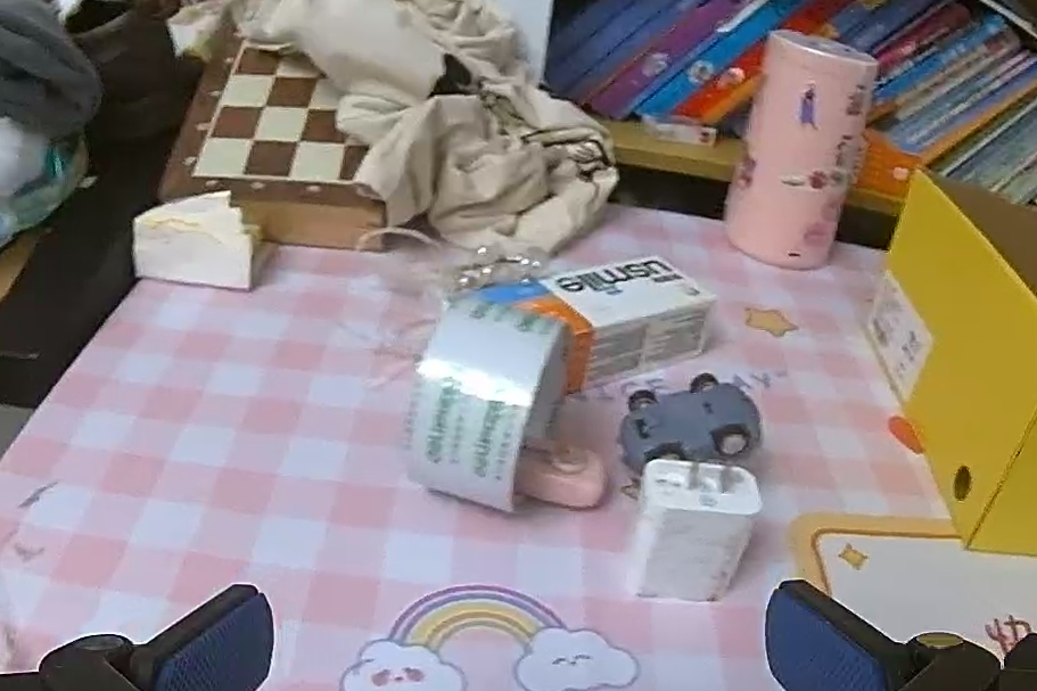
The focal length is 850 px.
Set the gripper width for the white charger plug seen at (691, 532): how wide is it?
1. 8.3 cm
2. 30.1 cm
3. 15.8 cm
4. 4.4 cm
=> 4.
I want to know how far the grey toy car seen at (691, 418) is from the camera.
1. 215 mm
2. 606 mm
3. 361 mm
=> 3.
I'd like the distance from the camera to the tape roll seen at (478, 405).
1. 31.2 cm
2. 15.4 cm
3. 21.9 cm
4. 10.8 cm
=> 1.
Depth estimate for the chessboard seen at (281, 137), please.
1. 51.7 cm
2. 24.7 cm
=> 1.
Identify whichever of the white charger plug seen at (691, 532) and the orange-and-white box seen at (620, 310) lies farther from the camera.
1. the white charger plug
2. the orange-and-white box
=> 2.
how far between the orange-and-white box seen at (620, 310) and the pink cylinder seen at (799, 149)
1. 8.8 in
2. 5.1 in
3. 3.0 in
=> 1.
